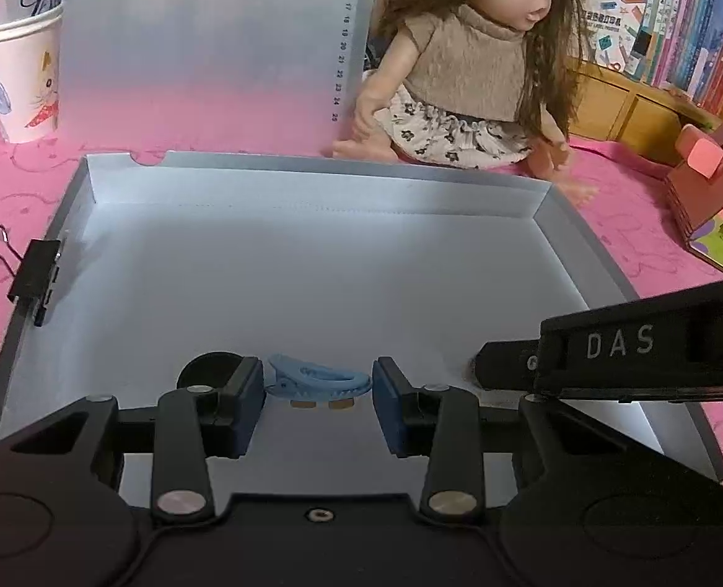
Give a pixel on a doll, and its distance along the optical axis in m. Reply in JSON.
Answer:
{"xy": [472, 47], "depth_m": 0.301}

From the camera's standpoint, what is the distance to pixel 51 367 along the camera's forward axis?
0.517ft

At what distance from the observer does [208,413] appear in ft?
0.314

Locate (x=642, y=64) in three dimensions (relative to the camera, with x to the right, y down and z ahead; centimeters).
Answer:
(32.8, -25.0, 40.8)

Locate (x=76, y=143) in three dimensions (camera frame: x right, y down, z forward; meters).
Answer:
(-0.203, -0.105, 0.273)

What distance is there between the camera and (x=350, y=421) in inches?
7.16

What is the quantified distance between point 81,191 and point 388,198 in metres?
0.176

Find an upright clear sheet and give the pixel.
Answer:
(212, 4)

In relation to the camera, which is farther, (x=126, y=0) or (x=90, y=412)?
(x=126, y=0)

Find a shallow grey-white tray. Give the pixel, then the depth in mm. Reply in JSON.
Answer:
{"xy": [323, 177], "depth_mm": 256}

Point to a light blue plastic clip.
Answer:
[317,378]

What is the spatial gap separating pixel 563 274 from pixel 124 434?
269mm

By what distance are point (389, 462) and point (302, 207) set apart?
0.498 ft

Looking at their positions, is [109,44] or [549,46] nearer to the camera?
[109,44]

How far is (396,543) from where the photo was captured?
55 millimetres

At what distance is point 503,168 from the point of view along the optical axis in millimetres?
367

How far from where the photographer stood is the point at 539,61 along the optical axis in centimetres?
31.0

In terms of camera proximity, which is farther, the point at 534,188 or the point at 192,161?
the point at 534,188

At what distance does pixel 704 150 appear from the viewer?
33.2 centimetres

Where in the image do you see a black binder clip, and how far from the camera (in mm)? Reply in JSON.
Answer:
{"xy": [35, 276], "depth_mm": 152}

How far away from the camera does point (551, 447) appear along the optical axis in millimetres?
76
